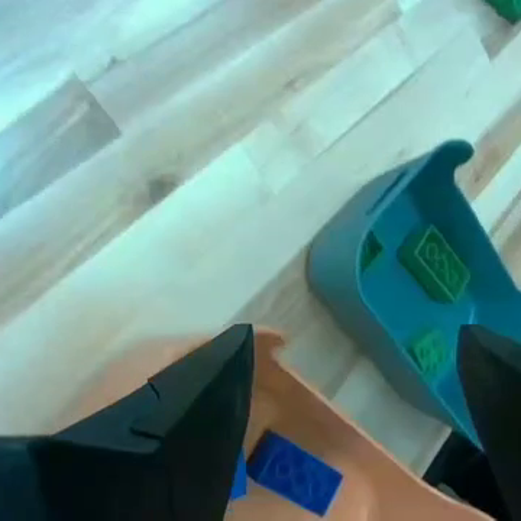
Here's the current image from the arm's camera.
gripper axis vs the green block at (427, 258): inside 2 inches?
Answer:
No.
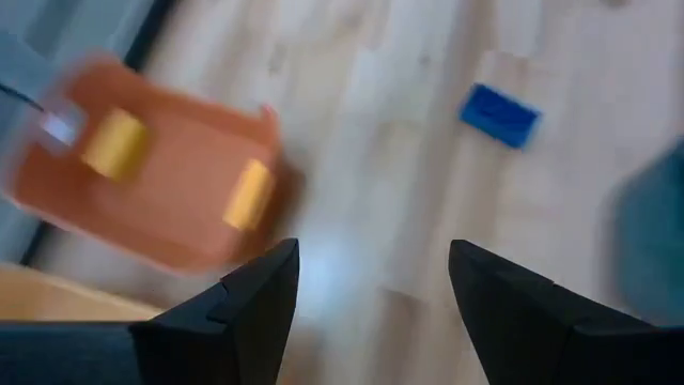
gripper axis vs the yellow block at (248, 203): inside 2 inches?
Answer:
No.
